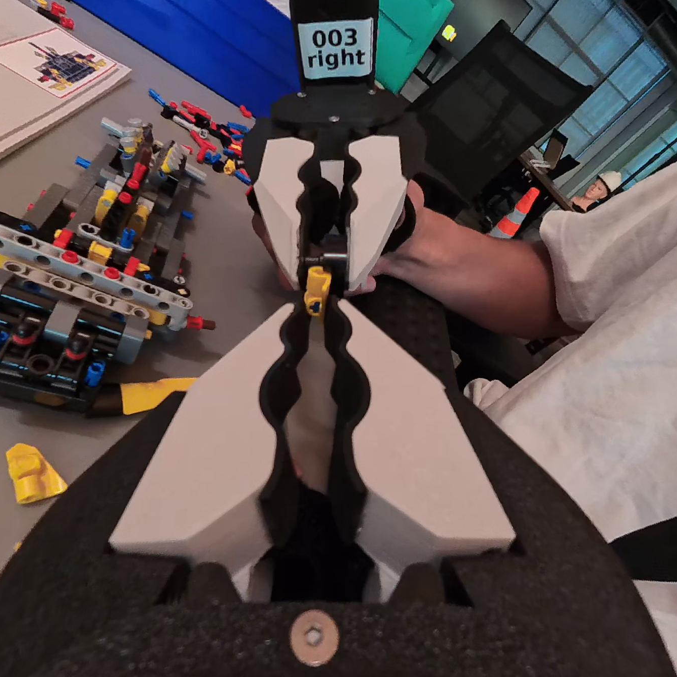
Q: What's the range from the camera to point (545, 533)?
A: 66 millimetres
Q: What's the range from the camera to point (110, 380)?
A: 176 millimetres
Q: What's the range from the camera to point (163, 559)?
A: 60 millimetres
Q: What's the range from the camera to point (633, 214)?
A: 353 millimetres
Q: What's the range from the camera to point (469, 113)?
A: 1276 millimetres
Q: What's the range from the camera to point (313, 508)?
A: 191 millimetres
